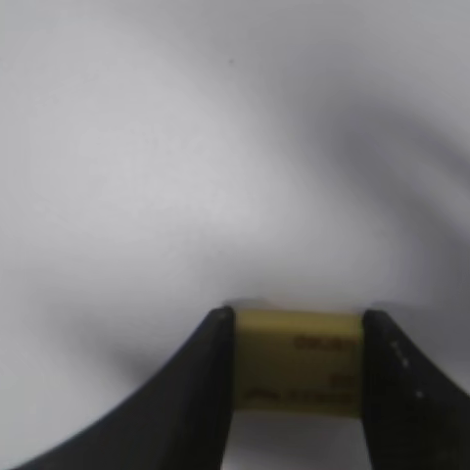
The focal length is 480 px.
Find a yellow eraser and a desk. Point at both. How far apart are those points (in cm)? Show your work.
Yellow eraser: at (299, 360), depth ~ 11.2 cm
Desk: at (169, 148), depth ~ 11.2 cm
Difference in the image plane ~ 5.8 cm
Depth difference = 11.2 - 11.2 = 0.0 cm
Distance = sqrt(difference in the image plane**2 + depth difference**2) = sqrt(5.8**2 + 0.0**2) = 5.8 cm
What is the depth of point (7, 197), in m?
0.114
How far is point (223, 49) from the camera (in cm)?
11.0
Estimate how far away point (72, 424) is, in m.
0.119
